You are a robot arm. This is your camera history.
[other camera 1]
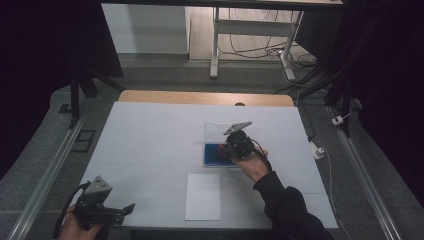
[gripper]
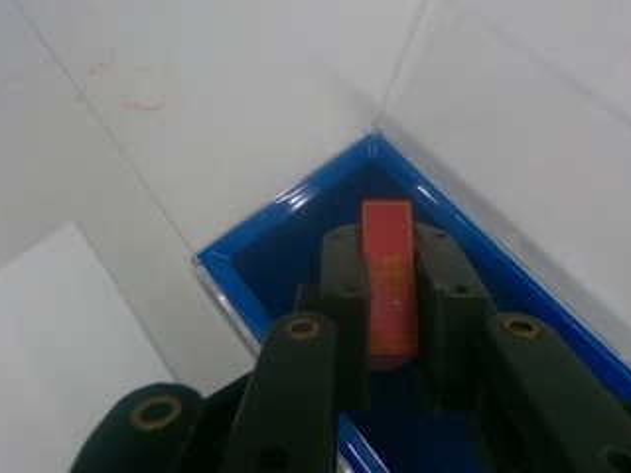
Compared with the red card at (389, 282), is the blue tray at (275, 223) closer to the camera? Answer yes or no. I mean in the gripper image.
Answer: No.
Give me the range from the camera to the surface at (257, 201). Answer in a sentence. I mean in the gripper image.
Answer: That's 17.9 centimetres.
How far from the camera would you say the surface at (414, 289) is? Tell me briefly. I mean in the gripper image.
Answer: 8.9 centimetres, roughly.
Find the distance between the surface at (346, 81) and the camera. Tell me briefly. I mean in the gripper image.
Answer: Somewhere near 20.1 centimetres.
